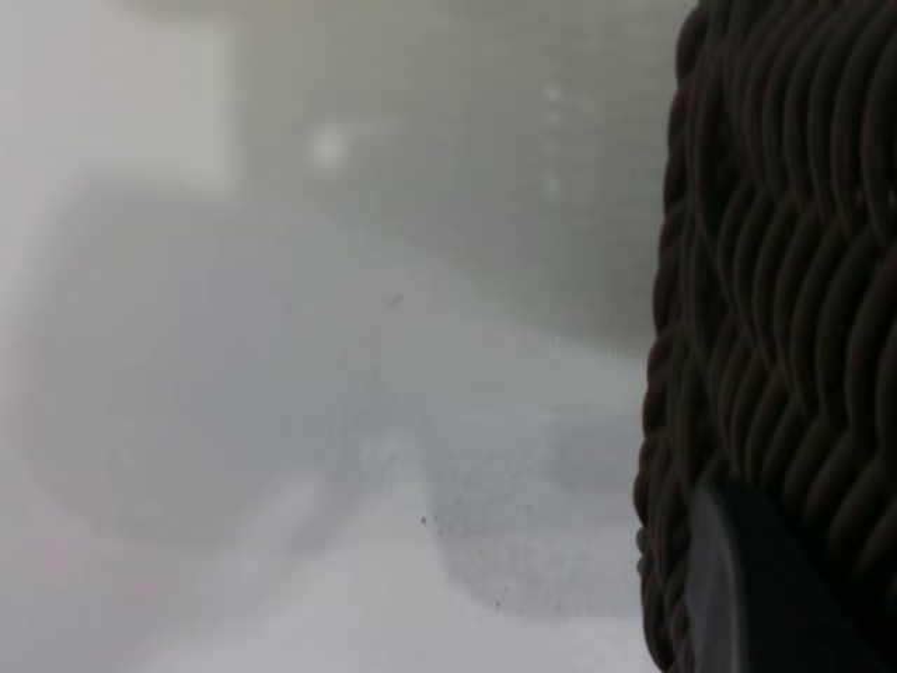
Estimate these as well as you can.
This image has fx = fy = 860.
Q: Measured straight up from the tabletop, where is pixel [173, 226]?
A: Its height is 0 cm.
